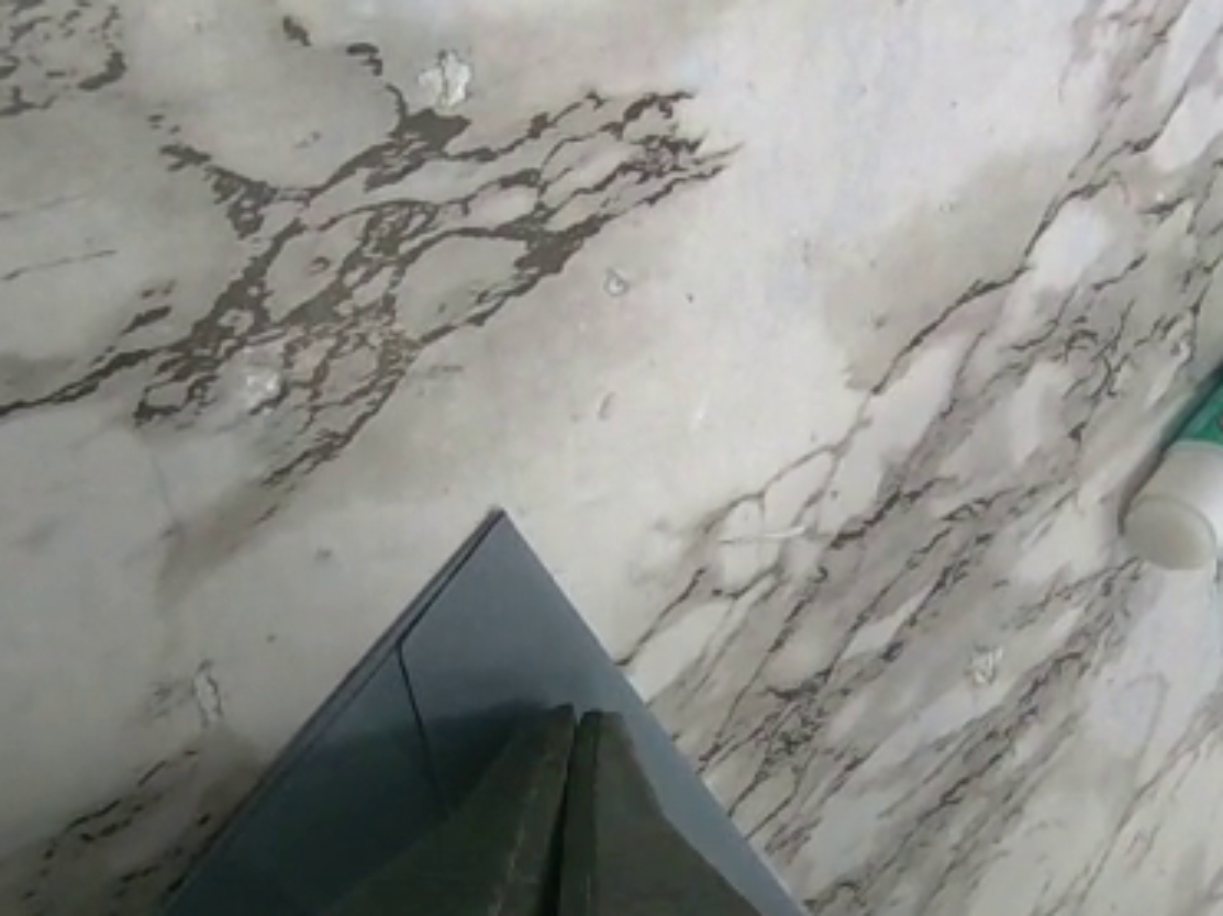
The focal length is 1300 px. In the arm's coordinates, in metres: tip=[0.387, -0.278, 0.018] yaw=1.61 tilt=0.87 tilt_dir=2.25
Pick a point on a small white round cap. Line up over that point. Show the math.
Small white round cap: pixel (1194, 502)
Going straight down, the gripper lands at: (545, 724)
Gap right in the picture ≈ 0.142 m
Gap up in the picture ≈ -0.005 m (measured in the arm's xy plane; from this camera angle, the point appears above the landing spot)
Picture right, in the arm's axes = (cos(yaw), sin(yaw)) = (cos(1.61), sin(1.61)) = (-0.039, 0.999)
Picture up, in the arm's axes = (-sin(yaw), cos(yaw)) = (-0.999, -0.039)
Move = gap right × picture right + gap up × picture up = 0.142 × (-0.039, 0.999) + (-0.005) × (-0.999, -0.039) = (-0.001, 0.142) m
Target = tip + move = (0.387, -0.278) + (-0.001, 0.142) = (0.386, -0.136) m
Length of the move = √((-0.001)² + 0.142²) = 0.142 m
Lined up already (within 0.02 m)? 0.142 ≥ 0.02, so no
